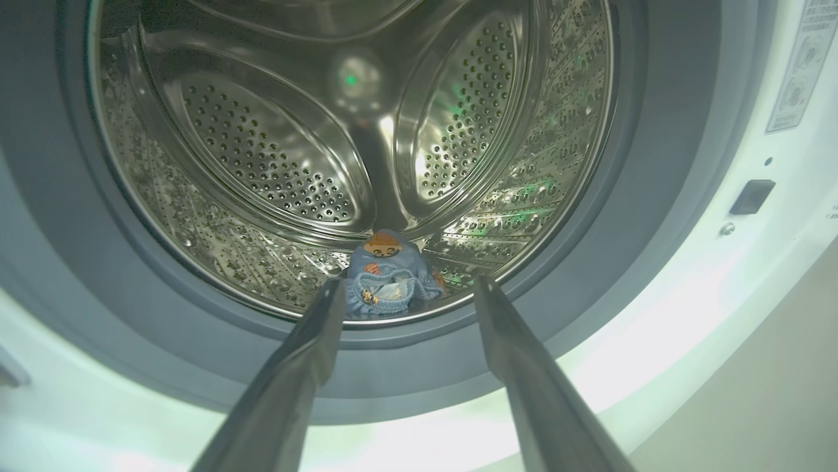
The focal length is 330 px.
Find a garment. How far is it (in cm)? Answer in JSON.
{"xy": [391, 277], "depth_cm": 31.8}
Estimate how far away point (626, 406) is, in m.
0.271
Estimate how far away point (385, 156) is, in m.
0.459
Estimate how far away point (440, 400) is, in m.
0.228
